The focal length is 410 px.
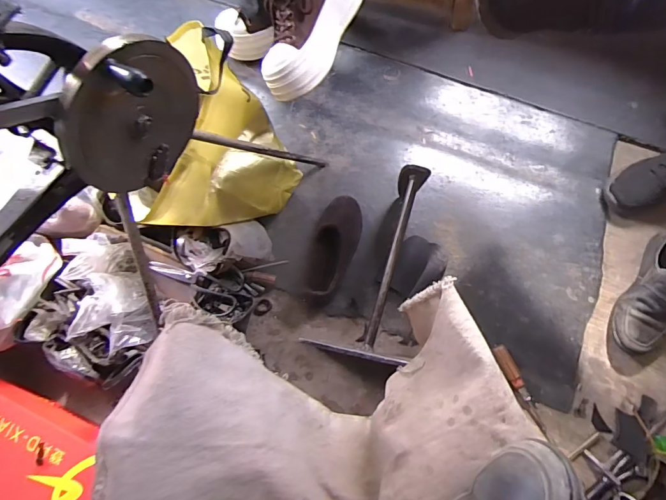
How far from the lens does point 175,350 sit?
1.266 feet

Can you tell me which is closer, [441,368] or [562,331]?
[441,368]

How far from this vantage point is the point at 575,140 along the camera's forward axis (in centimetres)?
88.0

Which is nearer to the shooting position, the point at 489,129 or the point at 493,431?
the point at 493,431

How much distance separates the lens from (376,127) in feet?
2.88

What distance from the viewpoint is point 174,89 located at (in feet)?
1.44

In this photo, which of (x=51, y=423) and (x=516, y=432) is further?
(x=51, y=423)

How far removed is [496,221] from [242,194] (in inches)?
19.83

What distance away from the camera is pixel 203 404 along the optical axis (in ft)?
1.17

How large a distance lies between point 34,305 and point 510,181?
92.0 centimetres

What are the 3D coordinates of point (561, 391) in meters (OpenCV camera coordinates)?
(0.404, 0.250, 0.717)

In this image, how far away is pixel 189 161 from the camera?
0.61 m

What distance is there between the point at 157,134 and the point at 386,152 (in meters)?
0.52

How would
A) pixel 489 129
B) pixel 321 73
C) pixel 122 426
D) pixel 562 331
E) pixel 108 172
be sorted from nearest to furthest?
1. pixel 122 426
2. pixel 108 172
3. pixel 321 73
4. pixel 562 331
5. pixel 489 129

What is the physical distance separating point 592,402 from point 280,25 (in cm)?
83.3

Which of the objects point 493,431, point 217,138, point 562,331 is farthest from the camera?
point 562,331

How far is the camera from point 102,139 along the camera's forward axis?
401 millimetres

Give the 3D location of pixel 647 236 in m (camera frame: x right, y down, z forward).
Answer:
(0.623, -0.026, 0.803)

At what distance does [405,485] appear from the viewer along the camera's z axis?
0.37m

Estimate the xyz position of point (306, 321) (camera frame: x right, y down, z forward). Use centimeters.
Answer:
(-5.0, 13.5, 77.3)

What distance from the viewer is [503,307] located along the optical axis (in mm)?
775

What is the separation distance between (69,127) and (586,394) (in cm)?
85.3

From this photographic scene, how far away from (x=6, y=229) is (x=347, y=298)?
52.1 centimetres
